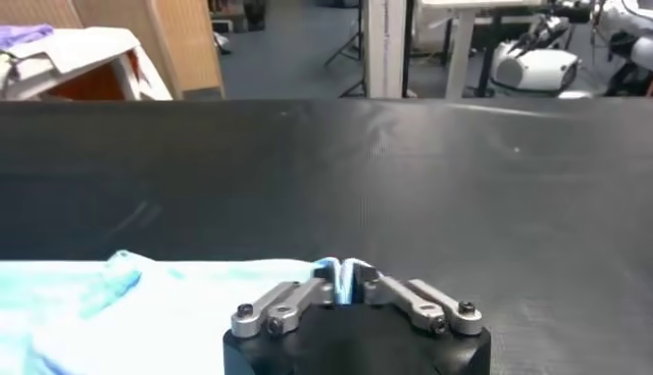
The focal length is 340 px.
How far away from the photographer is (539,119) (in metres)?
0.409

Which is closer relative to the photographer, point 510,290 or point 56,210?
point 510,290

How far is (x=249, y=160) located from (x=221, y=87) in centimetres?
247.7

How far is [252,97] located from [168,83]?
67.1cm

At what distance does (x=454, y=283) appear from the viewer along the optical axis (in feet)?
0.763

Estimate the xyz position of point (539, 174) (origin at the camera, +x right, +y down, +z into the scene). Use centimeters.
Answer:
(20.5, -1.7, 32.4)

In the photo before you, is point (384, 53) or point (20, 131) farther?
point (384, 53)

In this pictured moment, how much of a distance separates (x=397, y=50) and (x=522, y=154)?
852 millimetres

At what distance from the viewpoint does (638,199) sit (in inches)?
11.42

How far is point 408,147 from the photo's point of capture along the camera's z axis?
1.232 feet

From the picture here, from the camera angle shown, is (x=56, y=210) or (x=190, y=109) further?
(x=190, y=109)

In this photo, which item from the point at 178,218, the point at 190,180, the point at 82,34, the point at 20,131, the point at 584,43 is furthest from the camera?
the point at 584,43

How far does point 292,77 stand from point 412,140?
9.111ft

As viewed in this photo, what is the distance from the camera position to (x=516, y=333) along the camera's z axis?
0.202 meters

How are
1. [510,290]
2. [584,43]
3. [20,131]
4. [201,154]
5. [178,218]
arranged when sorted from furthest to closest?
[584,43] > [20,131] > [201,154] > [178,218] > [510,290]

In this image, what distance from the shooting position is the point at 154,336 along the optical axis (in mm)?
229

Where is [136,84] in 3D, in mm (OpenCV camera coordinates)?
(-644, -364, 1115)

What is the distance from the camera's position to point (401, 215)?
289mm

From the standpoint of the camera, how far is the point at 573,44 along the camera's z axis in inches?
118.03

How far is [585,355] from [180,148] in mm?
414

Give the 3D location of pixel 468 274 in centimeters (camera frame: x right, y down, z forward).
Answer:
(10.0, 5.8, 23.8)

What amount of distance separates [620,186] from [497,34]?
1.973 m

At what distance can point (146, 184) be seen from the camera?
1.133 ft
